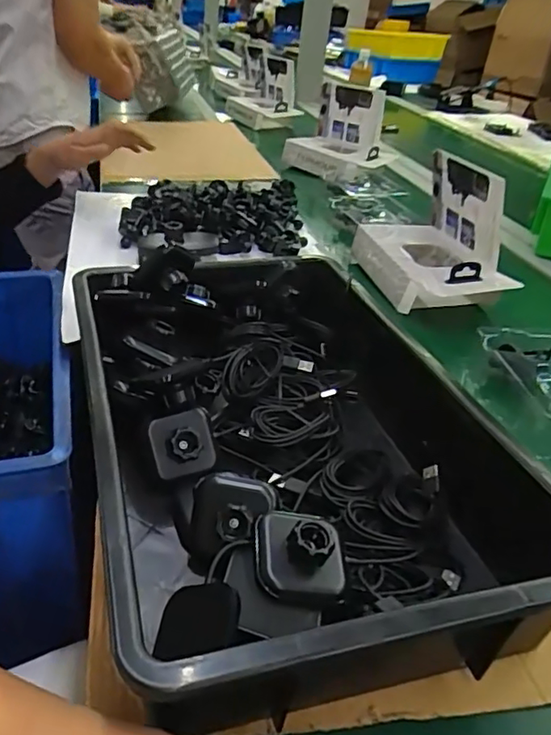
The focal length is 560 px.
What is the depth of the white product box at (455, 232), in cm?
74.4
